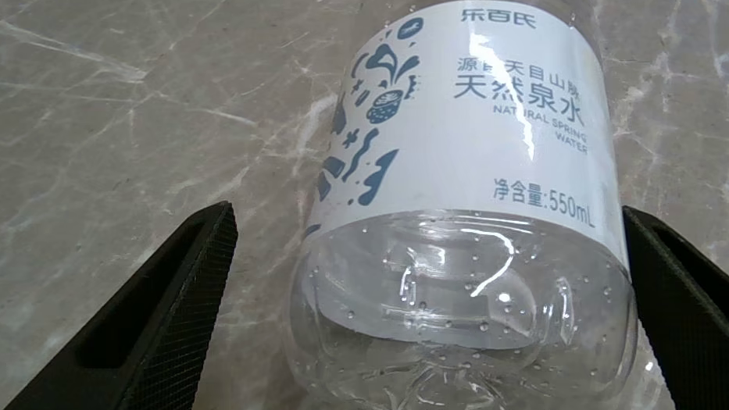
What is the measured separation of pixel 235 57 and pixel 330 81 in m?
0.037

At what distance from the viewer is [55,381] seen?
67mm

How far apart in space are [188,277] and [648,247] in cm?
8.5

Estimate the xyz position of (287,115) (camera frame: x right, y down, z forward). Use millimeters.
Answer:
(-26, -30, 176)

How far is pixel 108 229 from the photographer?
0.487 feet

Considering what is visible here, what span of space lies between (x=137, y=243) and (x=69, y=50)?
3.72 inches

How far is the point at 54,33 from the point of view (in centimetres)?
20.0

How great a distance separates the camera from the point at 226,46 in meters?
0.196

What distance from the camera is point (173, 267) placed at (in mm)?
94

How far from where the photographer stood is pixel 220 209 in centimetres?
10.9

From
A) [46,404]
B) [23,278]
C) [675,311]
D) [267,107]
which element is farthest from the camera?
[267,107]

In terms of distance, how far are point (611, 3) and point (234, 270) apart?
7.49 inches

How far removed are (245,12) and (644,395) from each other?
0.191 meters

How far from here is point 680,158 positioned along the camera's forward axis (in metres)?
0.167

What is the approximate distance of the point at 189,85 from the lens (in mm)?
184

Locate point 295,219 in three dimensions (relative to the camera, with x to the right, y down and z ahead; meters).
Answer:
(-0.020, 0.004, 0.151)

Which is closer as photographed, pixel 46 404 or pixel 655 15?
pixel 46 404

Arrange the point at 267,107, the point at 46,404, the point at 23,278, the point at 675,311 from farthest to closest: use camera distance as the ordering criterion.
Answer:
the point at 267,107
the point at 23,278
the point at 675,311
the point at 46,404

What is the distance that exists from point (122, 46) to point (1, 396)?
0.423 ft

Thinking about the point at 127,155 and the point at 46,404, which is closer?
the point at 46,404

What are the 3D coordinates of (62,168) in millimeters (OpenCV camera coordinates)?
(-94, -11, 162)

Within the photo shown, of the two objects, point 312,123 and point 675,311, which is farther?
point 312,123

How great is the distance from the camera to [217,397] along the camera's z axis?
12.0cm
